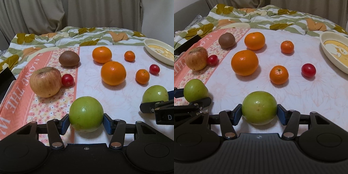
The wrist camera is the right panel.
| farther from viewpoint the cream oval ceramic dish located at [328, 44] vs the pale floral tablecloth located at [311, 100] | cream oval ceramic dish |
| viewer distance to the spot at pixel [238, 119] (cm) | 11.6 |
| measured depth of the spot at pixel [187, 43] (cm) | 57.4 |
| d(the pale floral tablecloth located at [311, 100], the spot at pixel [320, 102]) (cm) | 2.1 |
| which nearer the spot at pixel [261, 63] or the spot at pixel [276, 88] | spot at pixel [276, 88] |
| distance from the spot at pixel [187, 43] to the cream oval ceramic dish located at [328, 44] (cm) | 88.6 |
| the spot at pixel [261, 63] distance from the spot at pixel [340, 70] (cm) | 21.0 |
